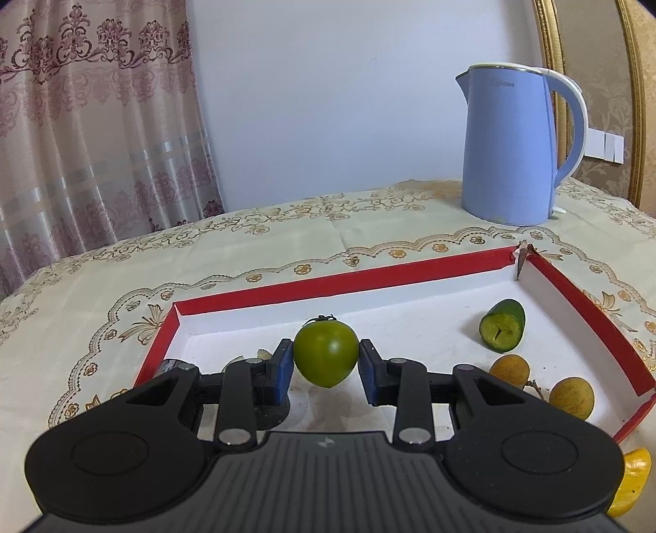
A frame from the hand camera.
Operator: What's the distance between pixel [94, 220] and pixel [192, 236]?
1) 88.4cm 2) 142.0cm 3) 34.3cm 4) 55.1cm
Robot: 4) 55.1cm
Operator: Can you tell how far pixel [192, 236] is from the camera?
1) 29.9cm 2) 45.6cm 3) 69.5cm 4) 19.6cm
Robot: 2) 45.6cm
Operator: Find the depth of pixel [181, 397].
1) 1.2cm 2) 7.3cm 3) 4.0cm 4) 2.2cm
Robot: 2) 7.3cm
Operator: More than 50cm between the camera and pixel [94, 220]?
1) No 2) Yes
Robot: 2) Yes
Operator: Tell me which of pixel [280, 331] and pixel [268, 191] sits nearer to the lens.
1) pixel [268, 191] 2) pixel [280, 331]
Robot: 2) pixel [280, 331]
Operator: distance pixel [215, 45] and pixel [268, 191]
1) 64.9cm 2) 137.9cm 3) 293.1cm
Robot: 1) 64.9cm
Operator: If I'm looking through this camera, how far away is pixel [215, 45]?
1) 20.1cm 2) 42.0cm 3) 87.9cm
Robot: 3) 87.9cm
